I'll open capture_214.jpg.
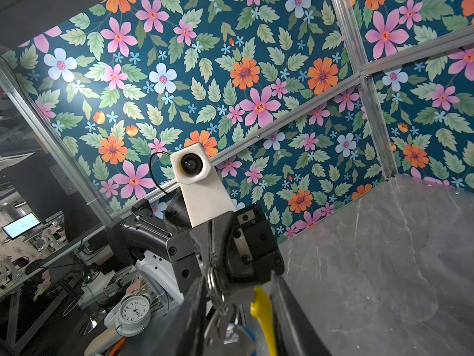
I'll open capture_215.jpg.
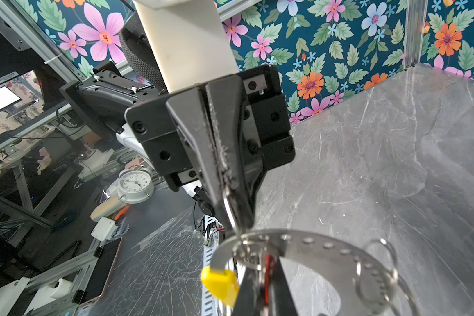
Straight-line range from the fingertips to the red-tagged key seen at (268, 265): 0.8 inches.
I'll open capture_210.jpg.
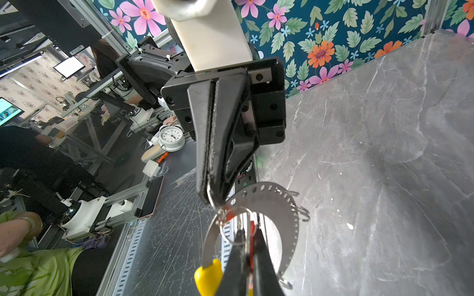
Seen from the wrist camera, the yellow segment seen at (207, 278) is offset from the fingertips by 0.9 inches to the left.
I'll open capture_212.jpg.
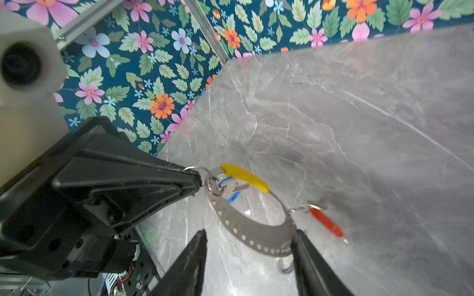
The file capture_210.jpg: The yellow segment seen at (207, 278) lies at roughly 4.0 inches from the camera.
